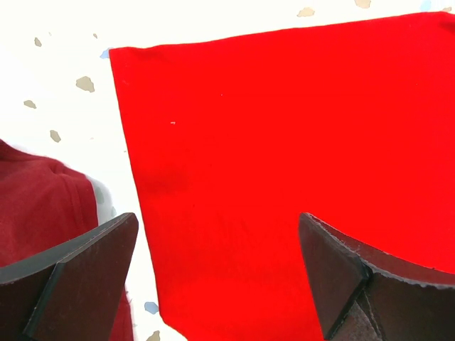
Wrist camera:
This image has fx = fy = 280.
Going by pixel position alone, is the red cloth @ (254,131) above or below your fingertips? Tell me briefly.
In the camera image, the red cloth @ (254,131) is above the fingertips.

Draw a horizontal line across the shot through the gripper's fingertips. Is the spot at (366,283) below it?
Yes.

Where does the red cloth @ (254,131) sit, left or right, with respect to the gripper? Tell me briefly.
Pretty sure it's right.

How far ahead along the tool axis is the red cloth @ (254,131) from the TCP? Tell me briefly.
138 millimeters from the fingertips.

